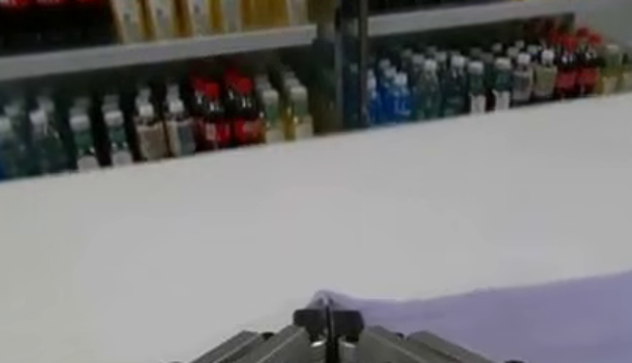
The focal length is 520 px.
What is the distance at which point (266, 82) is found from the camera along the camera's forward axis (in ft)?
4.327

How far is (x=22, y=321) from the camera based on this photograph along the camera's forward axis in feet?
0.832

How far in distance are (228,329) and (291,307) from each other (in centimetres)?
3.4

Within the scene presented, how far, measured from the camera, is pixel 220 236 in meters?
0.316

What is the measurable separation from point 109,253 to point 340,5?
2.996 feet

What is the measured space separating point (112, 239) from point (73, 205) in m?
0.057

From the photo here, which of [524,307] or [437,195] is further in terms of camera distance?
[437,195]

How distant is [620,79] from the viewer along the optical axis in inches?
59.90

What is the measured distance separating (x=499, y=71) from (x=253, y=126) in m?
0.676

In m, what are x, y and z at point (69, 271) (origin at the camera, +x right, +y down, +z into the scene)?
(-0.141, 0.051, 0.289)

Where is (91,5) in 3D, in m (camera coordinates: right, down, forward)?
(-0.458, -0.359, 1.044)

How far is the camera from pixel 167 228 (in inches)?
12.71

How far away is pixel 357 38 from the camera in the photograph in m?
1.140

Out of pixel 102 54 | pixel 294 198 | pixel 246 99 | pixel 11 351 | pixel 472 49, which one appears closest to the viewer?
pixel 11 351

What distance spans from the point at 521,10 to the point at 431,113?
1.105 feet

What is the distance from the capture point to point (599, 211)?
33.6cm

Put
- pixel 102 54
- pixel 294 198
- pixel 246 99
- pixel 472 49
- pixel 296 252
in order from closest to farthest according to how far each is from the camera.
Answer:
pixel 296 252, pixel 294 198, pixel 102 54, pixel 246 99, pixel 472 49

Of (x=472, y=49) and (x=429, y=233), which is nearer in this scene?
(x=429, y=233)

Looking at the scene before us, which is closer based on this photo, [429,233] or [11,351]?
[11,351]

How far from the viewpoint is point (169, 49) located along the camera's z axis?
1.089 m

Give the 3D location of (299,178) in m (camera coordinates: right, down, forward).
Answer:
(-0.012, -0.002, 0.375)

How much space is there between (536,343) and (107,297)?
21.4 centimetres

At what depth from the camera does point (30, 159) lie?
3.631 feet
